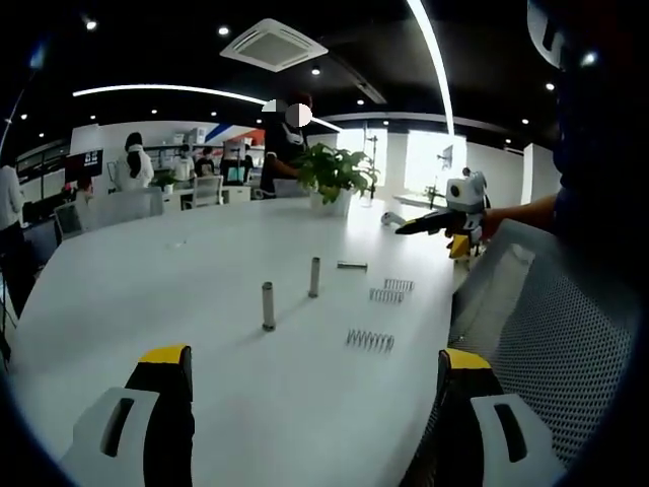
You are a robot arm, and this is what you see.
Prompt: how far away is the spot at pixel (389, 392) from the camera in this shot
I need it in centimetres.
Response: ~15.4 centimetres

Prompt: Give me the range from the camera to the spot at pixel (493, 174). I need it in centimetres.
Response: ~324.9 centimetres

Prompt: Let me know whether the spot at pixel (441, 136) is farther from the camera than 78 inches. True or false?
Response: true

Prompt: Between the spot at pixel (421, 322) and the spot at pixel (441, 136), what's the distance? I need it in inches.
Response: ~201.0 inches

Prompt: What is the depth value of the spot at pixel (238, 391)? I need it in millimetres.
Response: ~145 millimetres

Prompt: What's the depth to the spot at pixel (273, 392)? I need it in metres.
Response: ~0.151 metres

